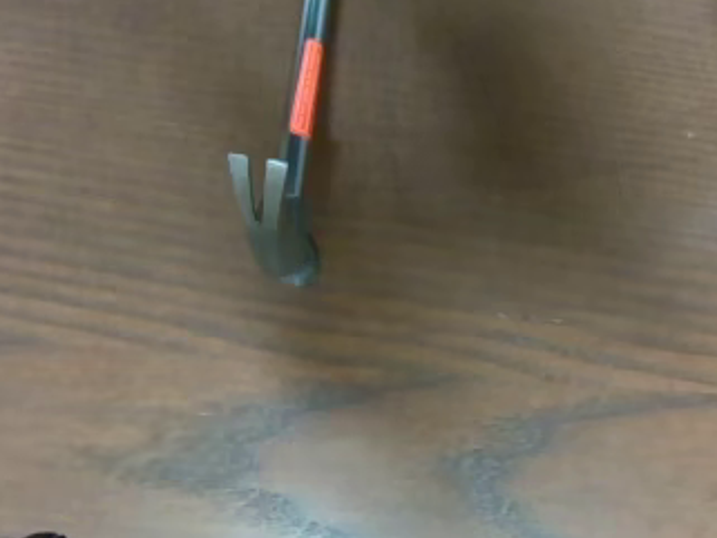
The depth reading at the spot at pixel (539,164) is 26.5 cm.
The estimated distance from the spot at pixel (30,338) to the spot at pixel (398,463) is 13.2 cm.
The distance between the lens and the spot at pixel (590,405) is 24.8 cm.
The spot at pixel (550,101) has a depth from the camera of 26.9 cm.
